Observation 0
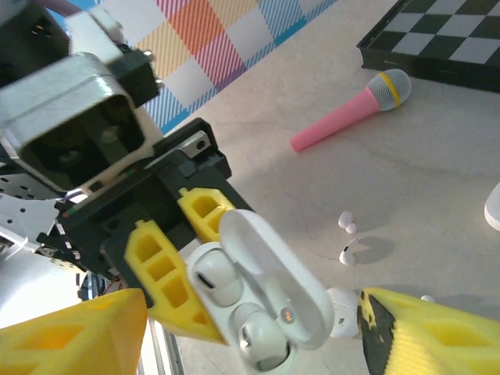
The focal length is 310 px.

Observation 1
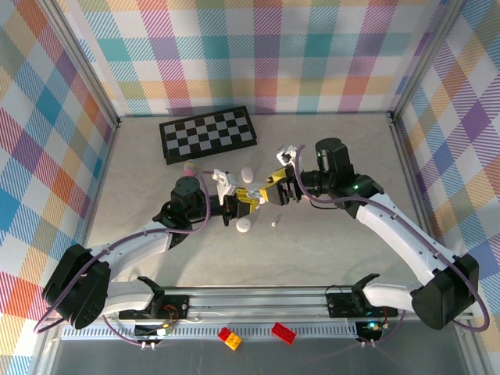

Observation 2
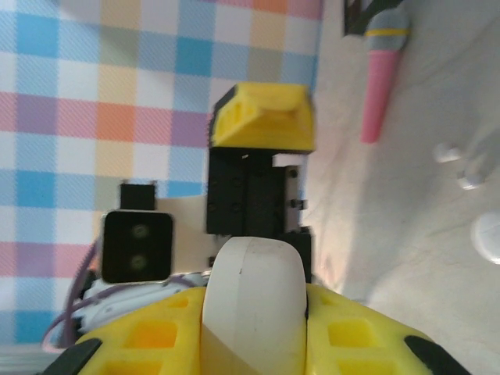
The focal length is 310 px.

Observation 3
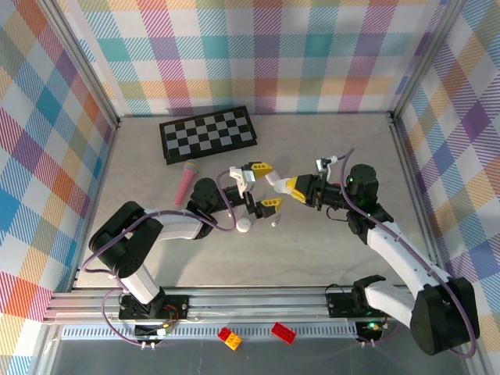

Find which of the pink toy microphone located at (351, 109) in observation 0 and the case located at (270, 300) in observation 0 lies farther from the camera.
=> pink toy microphone
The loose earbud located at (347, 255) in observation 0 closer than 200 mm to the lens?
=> no
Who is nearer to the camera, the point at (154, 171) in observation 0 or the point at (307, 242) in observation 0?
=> point at (154, 171) in observation 0
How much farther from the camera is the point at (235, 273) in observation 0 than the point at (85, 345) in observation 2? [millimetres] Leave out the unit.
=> 61
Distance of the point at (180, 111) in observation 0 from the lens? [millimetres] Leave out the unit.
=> 731
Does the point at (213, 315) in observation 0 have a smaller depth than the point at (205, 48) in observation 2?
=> yes
